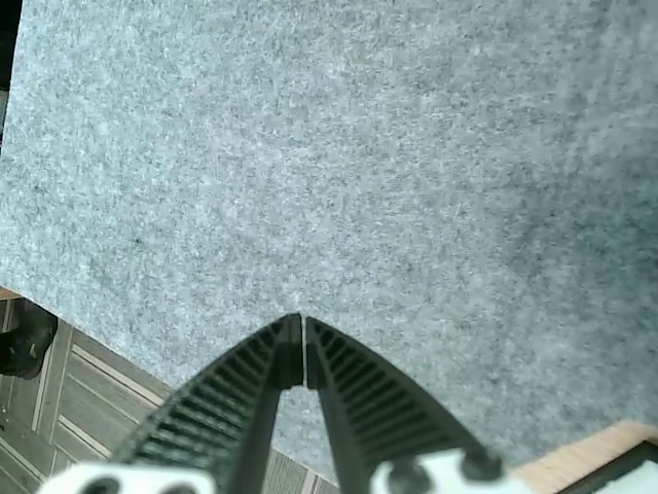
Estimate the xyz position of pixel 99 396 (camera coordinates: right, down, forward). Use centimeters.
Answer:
(-62.7, 40.9, 128.1)

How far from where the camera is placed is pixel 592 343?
0.600ft

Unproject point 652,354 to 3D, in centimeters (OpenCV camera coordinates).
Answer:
(12.1, 4.0, 17.3)

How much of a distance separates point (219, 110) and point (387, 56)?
10.1cm

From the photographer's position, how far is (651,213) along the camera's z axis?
17.4cm

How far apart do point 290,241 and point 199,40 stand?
0.426 ft

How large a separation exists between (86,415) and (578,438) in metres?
1.417

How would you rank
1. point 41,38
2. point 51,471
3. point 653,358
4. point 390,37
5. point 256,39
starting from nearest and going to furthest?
point 653,358, point 390,37, point 256,39, point 41,38, point 51,471

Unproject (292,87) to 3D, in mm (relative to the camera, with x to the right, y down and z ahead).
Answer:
(-18, -84, 243)

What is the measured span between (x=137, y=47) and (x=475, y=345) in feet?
0.866

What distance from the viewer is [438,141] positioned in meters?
0.210

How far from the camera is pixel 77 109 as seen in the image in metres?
0.319

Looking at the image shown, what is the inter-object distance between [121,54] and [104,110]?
38 millimetres

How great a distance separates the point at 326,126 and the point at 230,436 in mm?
179

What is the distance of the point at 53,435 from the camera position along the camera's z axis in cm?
137.5

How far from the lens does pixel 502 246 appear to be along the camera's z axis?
0.199m

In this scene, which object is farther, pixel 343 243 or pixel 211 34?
pixel 211 34

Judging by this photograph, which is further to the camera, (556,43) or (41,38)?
(41,38)

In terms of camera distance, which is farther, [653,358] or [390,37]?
[390,37]

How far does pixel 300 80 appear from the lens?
0.241 m

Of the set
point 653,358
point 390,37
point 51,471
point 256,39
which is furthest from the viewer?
point 51,471

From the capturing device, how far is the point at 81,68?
0.315 m

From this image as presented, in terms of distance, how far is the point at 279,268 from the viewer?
251mm
